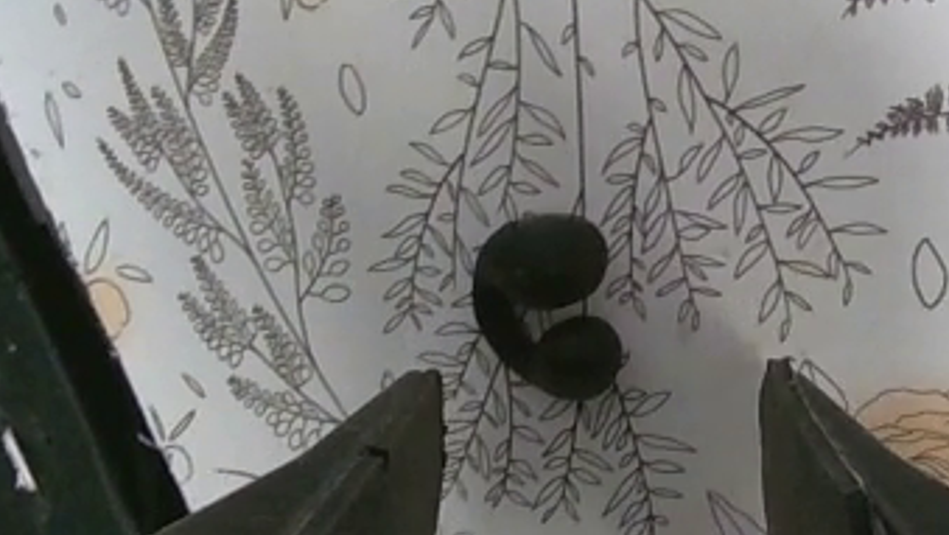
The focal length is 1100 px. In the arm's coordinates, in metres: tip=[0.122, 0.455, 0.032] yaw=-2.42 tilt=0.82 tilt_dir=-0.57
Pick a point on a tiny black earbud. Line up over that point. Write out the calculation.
Tiny black earbud: pixel (544, 264)
Spot straight below the gripper: (630, 376)
Gap right in the image ~ -0.010 m
Gap up in the image ~ 0.017 m
Image right, in the arm's axes = (cos(yaw), sin(yaw)) = (cos(-2.42), sin(-2.42)) = (-0.751, -0.661)
Image up, in the arm's axes = (-sin(yaw), cos(yaw)) = (0.661, -0.751)
Move = gap right * image right + gap up * image up = -0.010 * (-0.751, -0.661) + 0.017 * (0.661, -0.751) = (0.019, -0.006) m
New position = tip + move = (0.122, 0.455) + (0.019, -0.006) = (0.141, 0.449) m
Length of the move = sqrt(0.019**2 + (-0.006)**2) = 0.01992 m
Lined up already (within 0.02 m)? 0.01992 < 0.02, so yes
